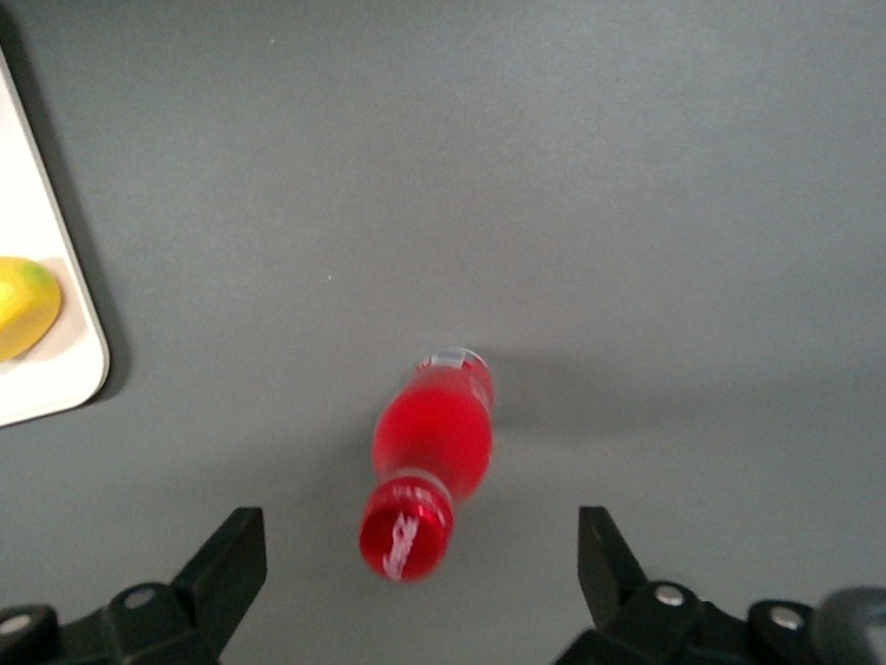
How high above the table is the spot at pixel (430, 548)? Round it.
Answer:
Approximately 17 cm.
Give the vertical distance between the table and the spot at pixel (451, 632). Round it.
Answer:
Approximately 0 cm.
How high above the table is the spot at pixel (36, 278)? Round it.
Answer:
Approximately 2 cm.
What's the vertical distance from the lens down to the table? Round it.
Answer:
Approximately 32 cm.
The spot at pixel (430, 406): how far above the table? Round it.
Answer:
Approximately 11 cm.
